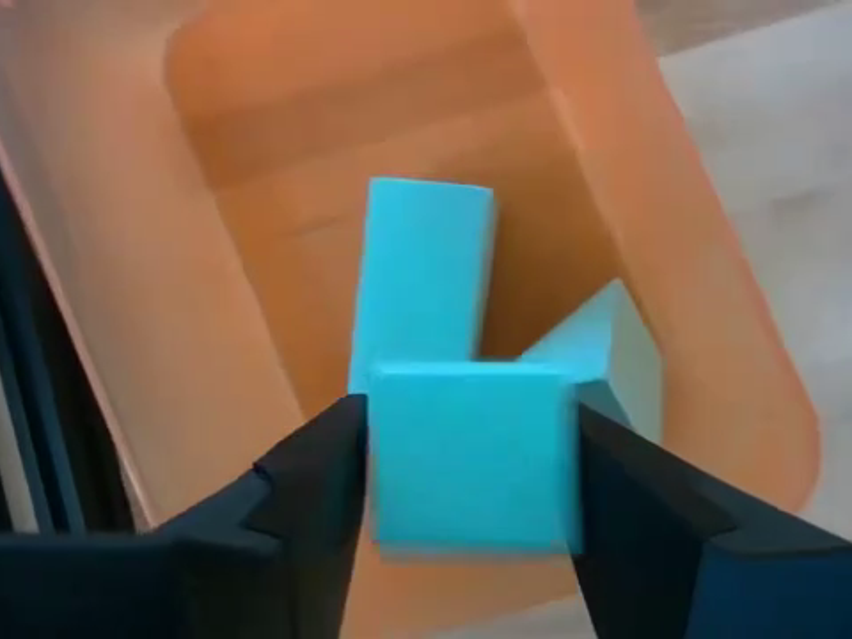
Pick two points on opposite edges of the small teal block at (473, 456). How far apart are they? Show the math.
Physical size: about 2.8 cm
Edges: (473, 362), (473, 552)
Apparent size = 552 - 362 = 190 px
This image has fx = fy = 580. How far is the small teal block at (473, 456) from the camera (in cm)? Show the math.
Depth = focal length * physical size / apparent size = 580 * 2.8 / 190 = 8.5 cm
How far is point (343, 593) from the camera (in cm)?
8.7
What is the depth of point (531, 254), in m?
0.165
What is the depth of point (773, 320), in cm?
15.2
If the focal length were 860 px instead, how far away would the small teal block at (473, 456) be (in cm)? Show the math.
Depth = focal length * physical size / apparent size = 860 * 2.8 / 190 = 12.7 cm
